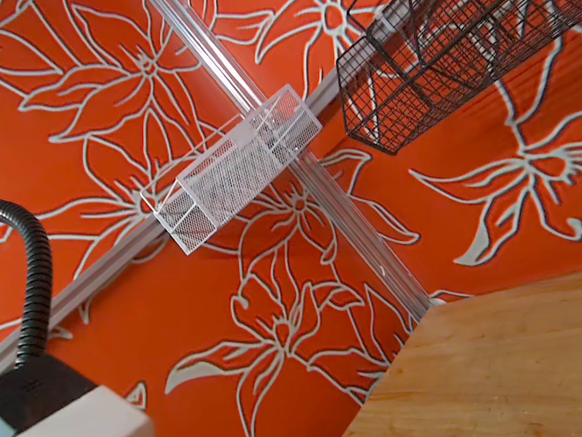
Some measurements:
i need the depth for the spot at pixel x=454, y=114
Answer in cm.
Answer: about 66.9 cm
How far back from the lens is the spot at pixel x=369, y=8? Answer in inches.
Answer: about 25.3 in
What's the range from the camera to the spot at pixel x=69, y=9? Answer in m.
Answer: about 0.755 m
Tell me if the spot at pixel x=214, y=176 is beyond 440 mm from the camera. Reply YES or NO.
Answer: YES
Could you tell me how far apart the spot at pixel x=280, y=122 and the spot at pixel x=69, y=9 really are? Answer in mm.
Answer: about 428 mm
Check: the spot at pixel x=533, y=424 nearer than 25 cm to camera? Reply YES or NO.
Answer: NO
